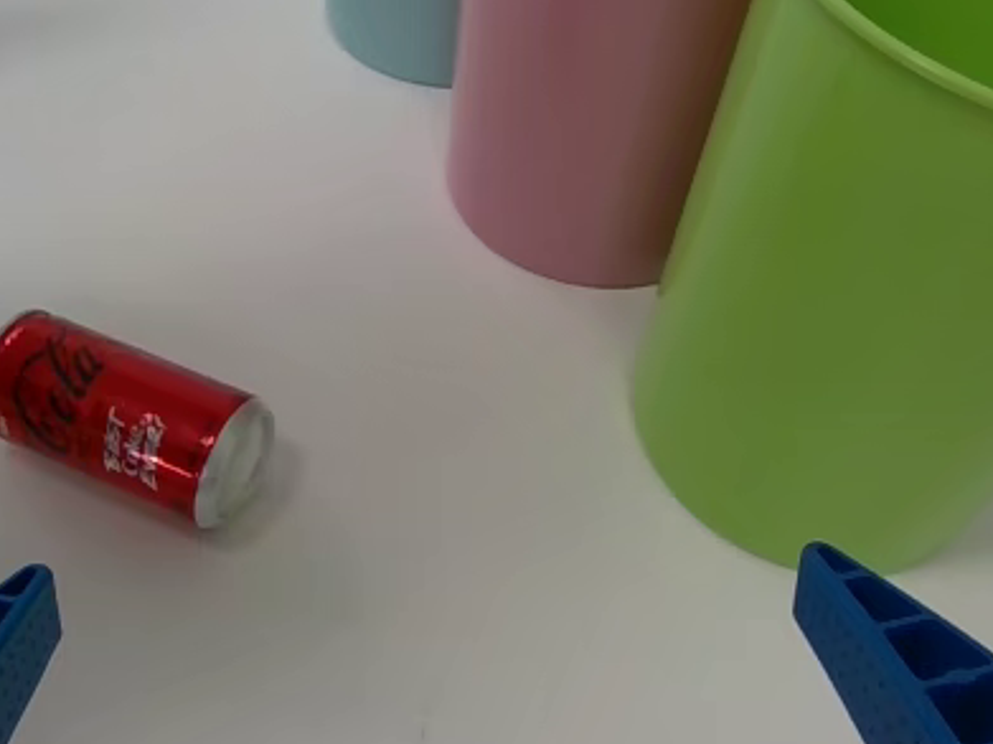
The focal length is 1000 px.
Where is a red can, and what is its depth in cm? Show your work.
Pixel: (204, 450)
Endpoints: (94, 476), (149, 353)
Span in the image = sqrt((149 - 94)^2 + (476 - 353)^2) = 135 px
Actual span: about 4.9 cm
Distance = focal length * actual span / span in the image = 1000 * 4.9 / 135 = 36.3 cm
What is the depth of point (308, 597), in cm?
36.8
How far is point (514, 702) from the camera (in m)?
0.35
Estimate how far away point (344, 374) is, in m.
0.44
